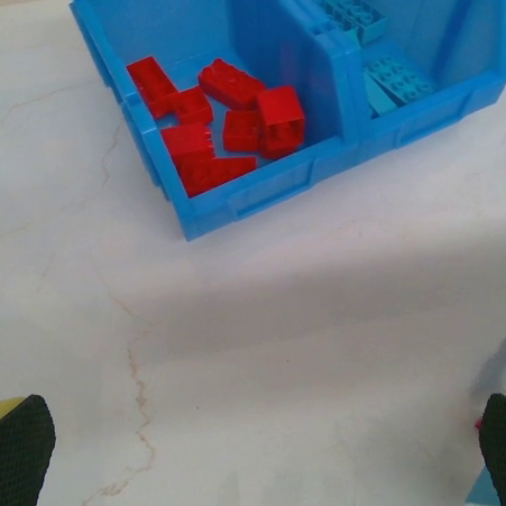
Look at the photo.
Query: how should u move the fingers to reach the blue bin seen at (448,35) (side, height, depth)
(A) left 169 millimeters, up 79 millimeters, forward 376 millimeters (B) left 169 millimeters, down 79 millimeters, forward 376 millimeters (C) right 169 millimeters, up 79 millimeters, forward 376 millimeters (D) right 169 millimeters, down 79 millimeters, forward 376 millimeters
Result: C
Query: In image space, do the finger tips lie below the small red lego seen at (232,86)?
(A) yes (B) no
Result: A
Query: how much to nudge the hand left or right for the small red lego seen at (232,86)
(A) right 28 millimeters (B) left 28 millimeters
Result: B
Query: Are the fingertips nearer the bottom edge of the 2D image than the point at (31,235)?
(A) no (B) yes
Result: B
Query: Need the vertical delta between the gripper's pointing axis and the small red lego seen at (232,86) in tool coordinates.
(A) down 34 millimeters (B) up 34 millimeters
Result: B
